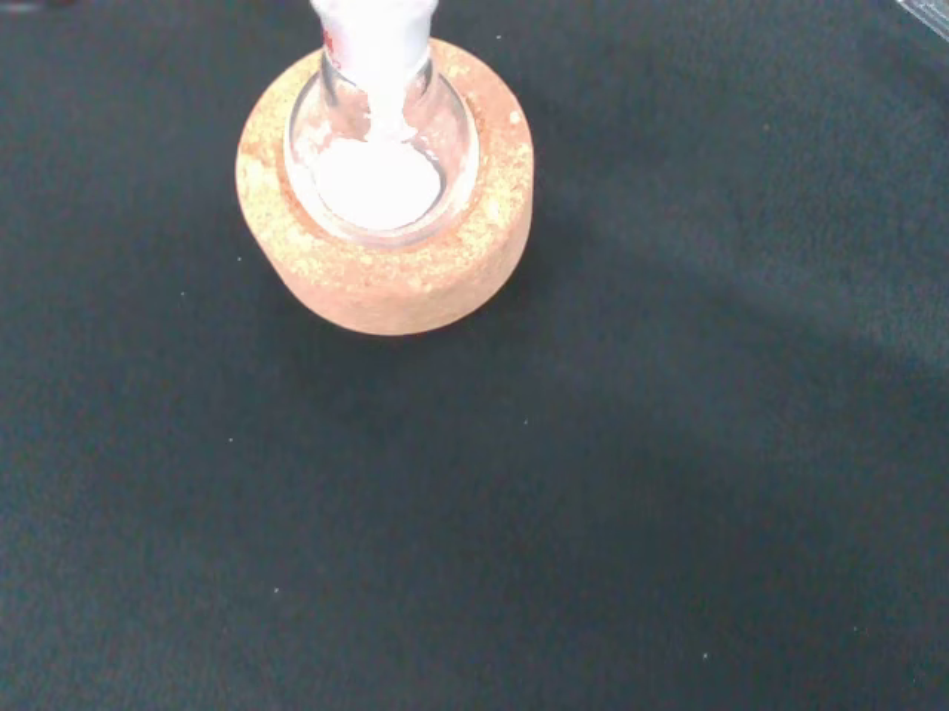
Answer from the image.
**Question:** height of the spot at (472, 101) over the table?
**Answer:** Its height is 0.029 metres.

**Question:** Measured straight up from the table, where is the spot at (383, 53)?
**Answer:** It's 0.079 metres up.

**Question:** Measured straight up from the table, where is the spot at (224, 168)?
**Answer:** It's 0.000 metres up.

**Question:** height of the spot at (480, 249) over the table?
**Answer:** It's 0.027 metres up.

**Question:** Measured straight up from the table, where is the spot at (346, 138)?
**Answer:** It's 0.049 metres up.

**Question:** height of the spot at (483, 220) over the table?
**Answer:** It's 0.027 metres up.

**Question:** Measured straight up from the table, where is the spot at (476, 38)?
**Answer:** It's 0.000 metres up.

